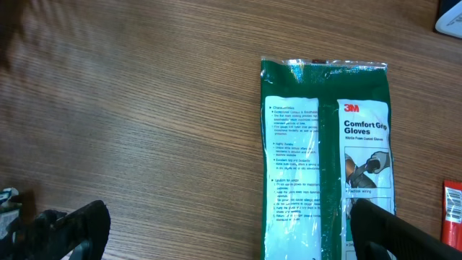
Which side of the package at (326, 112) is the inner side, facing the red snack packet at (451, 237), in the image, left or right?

Right

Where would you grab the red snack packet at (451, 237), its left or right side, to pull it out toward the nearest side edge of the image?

Right

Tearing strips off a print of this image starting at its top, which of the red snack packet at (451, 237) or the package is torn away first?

The package

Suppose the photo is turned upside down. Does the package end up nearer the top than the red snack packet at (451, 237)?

No

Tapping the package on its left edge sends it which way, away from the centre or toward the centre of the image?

Away from the centre

